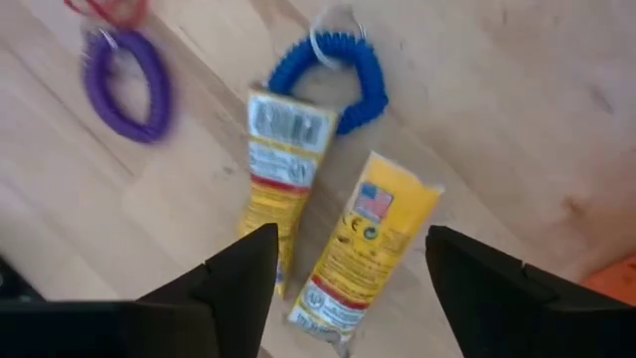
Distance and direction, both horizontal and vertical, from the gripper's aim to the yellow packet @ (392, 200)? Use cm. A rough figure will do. 2 to the right / 0 up
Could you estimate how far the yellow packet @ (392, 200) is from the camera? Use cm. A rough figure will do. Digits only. 13
